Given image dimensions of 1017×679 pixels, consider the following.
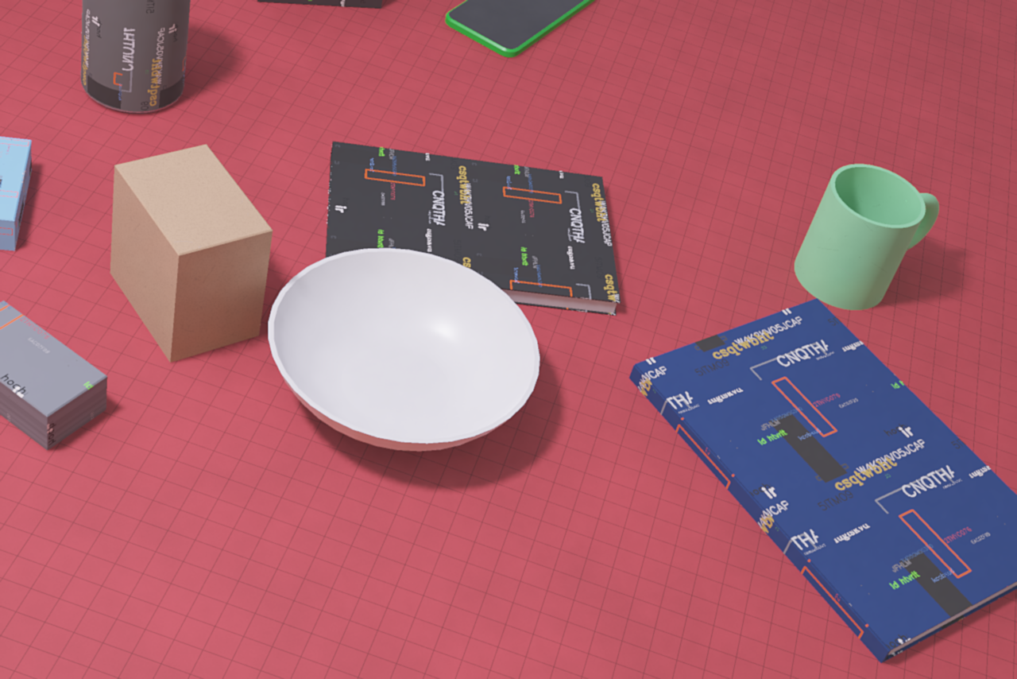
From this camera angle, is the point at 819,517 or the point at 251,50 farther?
the point at 251,50

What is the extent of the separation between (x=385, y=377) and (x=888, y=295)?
402mm

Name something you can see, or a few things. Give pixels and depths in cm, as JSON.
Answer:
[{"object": "book", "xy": [479, 222], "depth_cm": 111.3}, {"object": "bowl", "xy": [403, 348], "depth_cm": 102.0}]

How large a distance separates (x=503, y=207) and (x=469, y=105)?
0.456ft

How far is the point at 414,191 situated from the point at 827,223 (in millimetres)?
294

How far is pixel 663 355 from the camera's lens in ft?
3.45

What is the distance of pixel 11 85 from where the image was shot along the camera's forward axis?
1136 mm

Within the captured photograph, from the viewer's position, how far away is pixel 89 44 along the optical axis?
3.641 ft

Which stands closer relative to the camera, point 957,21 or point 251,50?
point 251,50

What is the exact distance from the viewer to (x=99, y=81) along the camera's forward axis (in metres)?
1.12

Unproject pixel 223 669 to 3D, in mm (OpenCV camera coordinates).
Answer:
(-150, 173, 828)

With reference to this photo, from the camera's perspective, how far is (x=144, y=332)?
0.99 metres

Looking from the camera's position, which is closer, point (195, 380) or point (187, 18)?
point (195, 380)

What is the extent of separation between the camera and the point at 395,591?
2.910 feet

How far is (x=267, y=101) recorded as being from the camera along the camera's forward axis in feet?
3.89

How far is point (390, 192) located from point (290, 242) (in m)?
0.09

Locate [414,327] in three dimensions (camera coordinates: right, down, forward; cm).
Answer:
(-6.2, -0.8, 103.1)

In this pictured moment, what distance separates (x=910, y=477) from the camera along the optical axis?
1.02 meters
